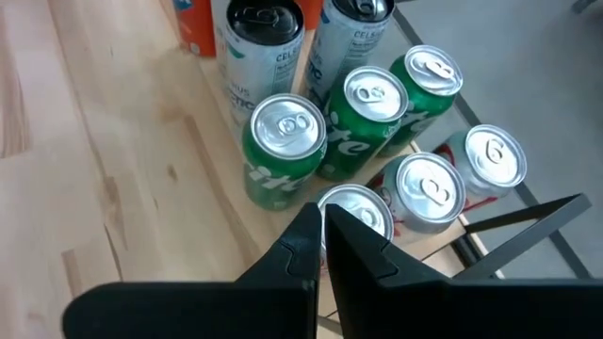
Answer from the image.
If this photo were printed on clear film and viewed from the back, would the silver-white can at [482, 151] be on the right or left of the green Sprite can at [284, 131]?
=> left
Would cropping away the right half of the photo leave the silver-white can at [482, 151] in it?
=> no
